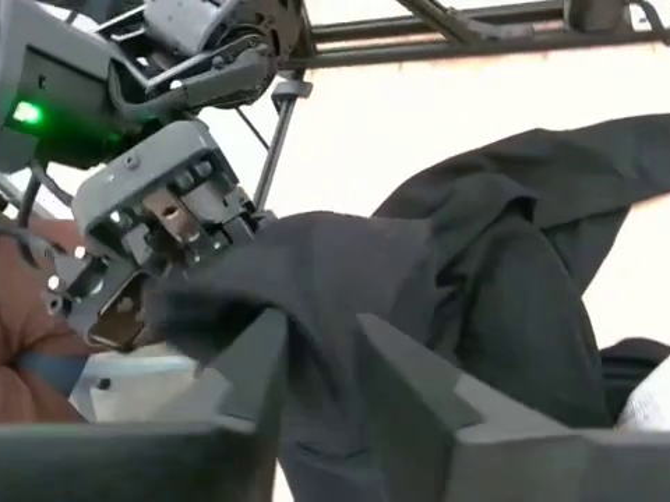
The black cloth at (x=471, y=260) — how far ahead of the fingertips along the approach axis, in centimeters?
Roughly 27.9cm
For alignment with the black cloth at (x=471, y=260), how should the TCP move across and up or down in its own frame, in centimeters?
Right by 16.0cm and down by 8.9cm
